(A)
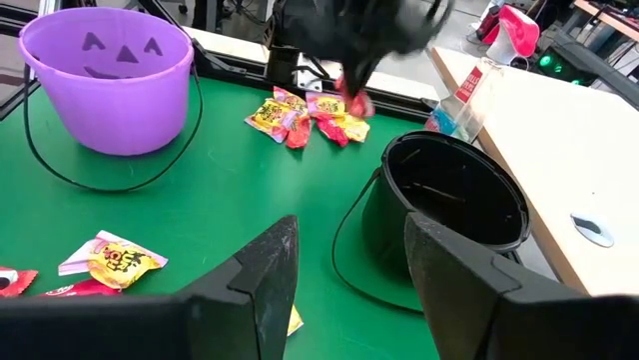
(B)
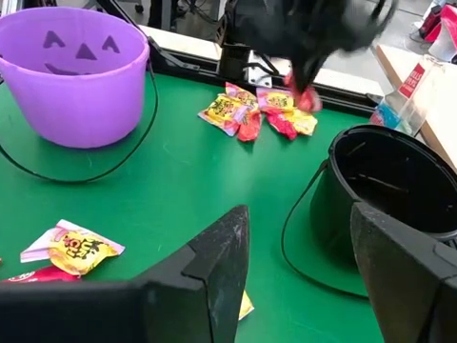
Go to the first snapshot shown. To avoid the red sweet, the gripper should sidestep right.
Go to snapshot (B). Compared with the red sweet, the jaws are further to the right in the image.
